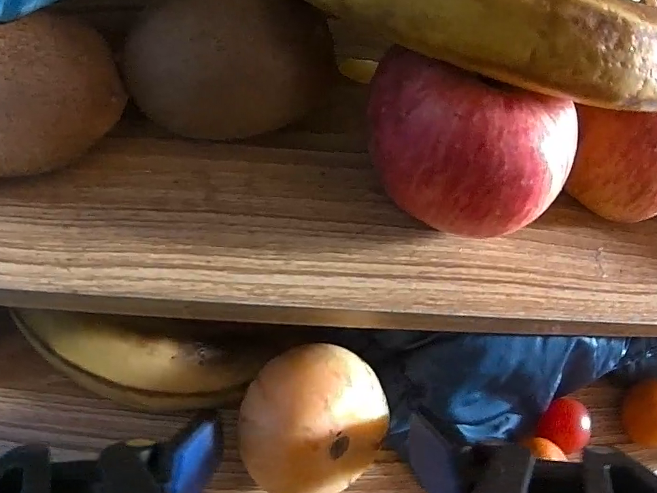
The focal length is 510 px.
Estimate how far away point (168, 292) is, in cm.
12.7
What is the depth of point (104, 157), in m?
0.140
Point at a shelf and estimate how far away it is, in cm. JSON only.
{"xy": [243, 248], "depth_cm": 13.5}
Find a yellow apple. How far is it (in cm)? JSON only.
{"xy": [313, 421], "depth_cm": 14.0}
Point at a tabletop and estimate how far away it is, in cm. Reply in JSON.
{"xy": [39, 410], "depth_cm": 16.3}
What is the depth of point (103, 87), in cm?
12.3
